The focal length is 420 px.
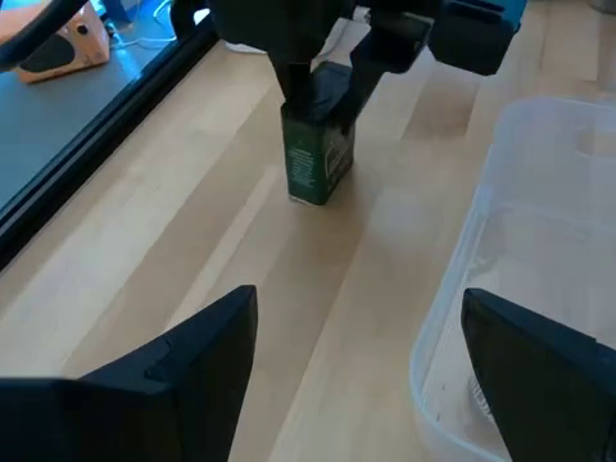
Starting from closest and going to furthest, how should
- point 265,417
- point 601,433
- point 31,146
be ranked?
point 601,433
point 265,417
point 31,146

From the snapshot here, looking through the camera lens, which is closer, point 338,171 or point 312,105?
point 312,105

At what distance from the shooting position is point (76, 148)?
1.162 ft

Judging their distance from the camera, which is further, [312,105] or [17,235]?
[17,235]

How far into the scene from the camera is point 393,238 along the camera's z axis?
284mm

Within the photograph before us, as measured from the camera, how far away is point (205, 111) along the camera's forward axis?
39.6 cm

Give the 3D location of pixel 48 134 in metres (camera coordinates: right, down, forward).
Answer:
(-1.190, -0.444, 1.900)

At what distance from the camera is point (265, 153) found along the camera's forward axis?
351mm

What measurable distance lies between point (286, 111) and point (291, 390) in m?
0.164

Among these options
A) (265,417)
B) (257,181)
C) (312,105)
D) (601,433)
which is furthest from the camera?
(257,181)

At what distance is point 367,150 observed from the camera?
0.338 metres

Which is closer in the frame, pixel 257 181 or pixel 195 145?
pixel 257 181

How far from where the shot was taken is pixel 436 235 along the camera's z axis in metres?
0.282

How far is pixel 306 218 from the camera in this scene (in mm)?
303

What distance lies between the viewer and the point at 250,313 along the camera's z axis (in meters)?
0.096

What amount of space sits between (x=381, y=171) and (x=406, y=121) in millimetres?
63

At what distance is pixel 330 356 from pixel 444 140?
19.9cm

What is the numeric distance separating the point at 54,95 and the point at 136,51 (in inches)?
19.30

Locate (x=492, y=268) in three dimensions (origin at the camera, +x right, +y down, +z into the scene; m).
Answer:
(0.117, 0.024, 0.261)

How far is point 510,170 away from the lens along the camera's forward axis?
0.944 ft

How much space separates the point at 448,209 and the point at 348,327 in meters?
0.114

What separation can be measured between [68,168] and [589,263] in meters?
0.389

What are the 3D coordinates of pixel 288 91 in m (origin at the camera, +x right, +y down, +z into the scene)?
(-0.013, -0.087, 0.262)
